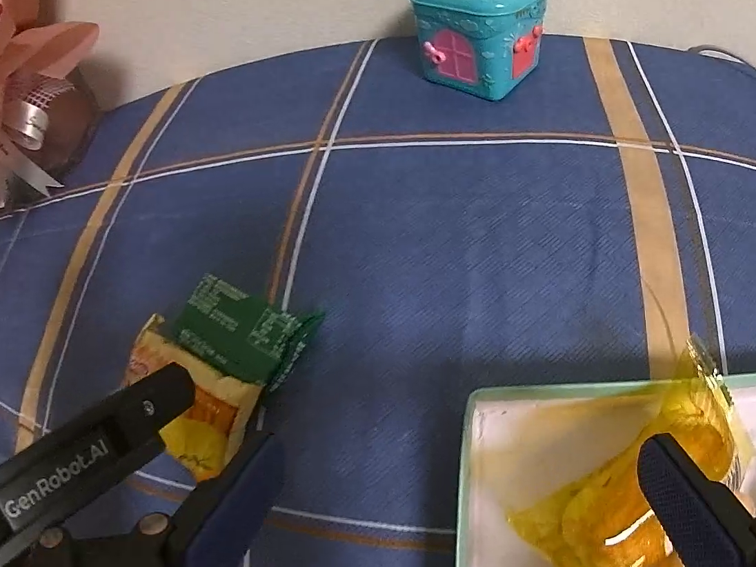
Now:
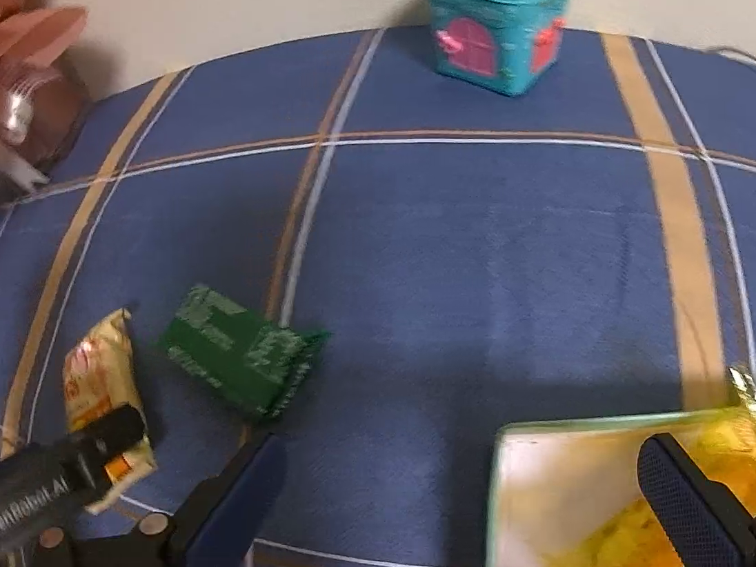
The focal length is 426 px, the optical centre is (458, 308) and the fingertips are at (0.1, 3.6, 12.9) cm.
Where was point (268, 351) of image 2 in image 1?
[269, 330]
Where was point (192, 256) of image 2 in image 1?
[201, 250]
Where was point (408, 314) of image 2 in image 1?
[395, 298]
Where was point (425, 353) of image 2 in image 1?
[410, 331]
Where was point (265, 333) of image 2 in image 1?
[267, 315]
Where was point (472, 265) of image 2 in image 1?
[453, 254]
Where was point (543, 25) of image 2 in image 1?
[521, 33]
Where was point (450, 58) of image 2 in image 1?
[437, 67]
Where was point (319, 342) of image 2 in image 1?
[314, 323]
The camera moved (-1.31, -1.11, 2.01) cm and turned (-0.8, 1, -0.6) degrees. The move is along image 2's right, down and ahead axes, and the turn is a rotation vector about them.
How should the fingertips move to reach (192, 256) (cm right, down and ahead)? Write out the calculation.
In image 1: (201, 250)
Lens distortion: too large to triangulate
Depth ≈ 21.1 cm
Right of the camera ≈ -15.4 cm
Down from the camera ≈ -3.1 cm
Offset = (right, down, depth) - fingertips = (-15.4, -3.1, 21.1) - (0.1, 3.6, 12.9) = (-15.5, -6.7, 8.2) cm
Is that point where the fingertips would close? no
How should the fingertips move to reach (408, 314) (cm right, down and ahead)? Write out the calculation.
In image 1: (395, 298)
Lens distortion: small
Without the rotation = (395, 298) rotated by (0.8, -1, 0.6) degrees = (387, 291)
Parallax in y = 291 - 314 = -23 px
Pixels from centre = 291 - 308 = -17 px
Depth = (focal length * move down - pixels from centre * move ahead) / parallax = (426 * (-1.11) - (-17) * 2.01) / (-23) = (-472.86 - (-34.17)) / (-23) = -438.69 / (-23) = 19.1 cm
Right of the camera = (x - centre x) * depth / focal length = (408 - 458) * 19.1 / 426 = -2.2 cm
Down from the camera = (y - centre y) * depth / focal length = (314 - 308) * 19.1 / 426 = 0.3 cm
Offset = (right, down, depth) - fingertips = (-2.2, 0.3, 19.1) - (0.1, 3.6, 12.9) = (-2.3, -3.3, 6.2) cm
Is that point where the fingertips would close? no
